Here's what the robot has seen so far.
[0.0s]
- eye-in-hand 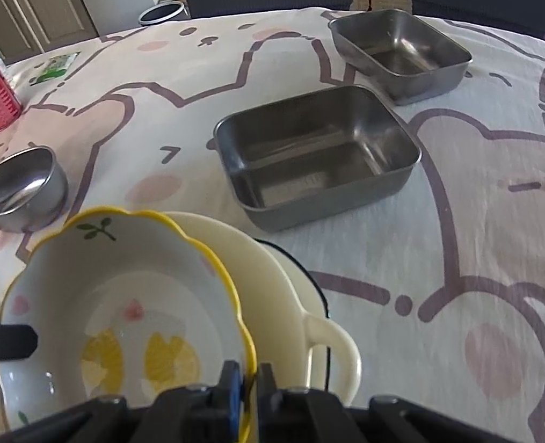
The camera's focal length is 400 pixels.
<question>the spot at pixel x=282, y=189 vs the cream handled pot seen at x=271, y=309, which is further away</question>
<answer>spot at pixel x=282, y=189</answer>
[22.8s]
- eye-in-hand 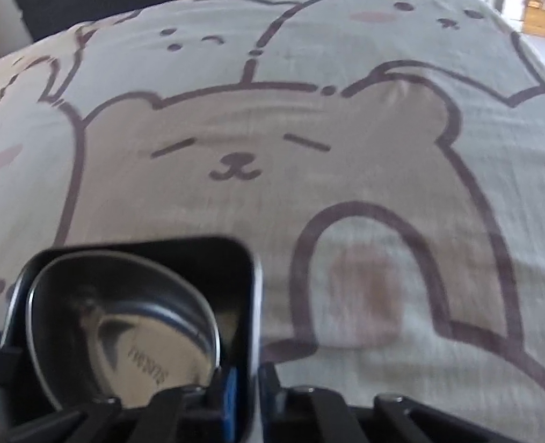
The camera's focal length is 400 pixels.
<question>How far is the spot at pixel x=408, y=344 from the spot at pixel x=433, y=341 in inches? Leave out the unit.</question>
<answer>0.5</answer>
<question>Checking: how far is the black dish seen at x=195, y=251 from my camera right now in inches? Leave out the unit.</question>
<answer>6.3</answer>
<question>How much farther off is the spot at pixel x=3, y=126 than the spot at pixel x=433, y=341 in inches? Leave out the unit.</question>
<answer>7.2</answer>
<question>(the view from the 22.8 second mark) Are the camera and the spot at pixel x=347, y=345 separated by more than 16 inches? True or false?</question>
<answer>False</answer>
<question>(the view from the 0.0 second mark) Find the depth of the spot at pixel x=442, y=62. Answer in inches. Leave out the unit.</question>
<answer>14.7</answer>
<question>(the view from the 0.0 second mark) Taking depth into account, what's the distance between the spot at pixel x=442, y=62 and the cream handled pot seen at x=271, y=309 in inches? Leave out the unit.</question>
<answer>13.3</answer>
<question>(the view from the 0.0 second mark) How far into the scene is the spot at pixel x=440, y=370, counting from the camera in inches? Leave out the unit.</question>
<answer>8.6</answer>
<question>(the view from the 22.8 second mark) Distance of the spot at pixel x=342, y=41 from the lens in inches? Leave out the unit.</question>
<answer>14.2</answer>
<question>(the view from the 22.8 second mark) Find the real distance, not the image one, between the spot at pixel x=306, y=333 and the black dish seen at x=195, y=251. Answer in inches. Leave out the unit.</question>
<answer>3.1</answer>
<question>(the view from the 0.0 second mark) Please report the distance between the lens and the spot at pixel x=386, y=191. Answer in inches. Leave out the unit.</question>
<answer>11.1</answer>
